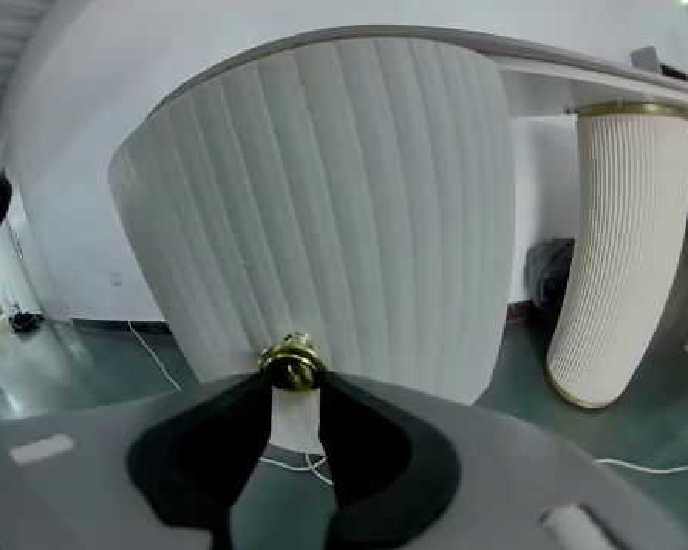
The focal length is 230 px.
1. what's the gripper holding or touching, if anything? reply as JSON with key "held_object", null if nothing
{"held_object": "small round brass-colored knob-like piece"}
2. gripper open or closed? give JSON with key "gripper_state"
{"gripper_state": "closed"}
3. Does the camera see point (x=115, y=127) from a shorter distance than the small brass knob seen at (x=292, y=365)? Reply YES or NO.
NO.
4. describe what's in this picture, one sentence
A gripper with black fingers is at a shiny brass knob-like piece in front of a large white ribbed surface, with a cream pleated column with gold trim on the right, white walls, and a dark green floor with white cables.
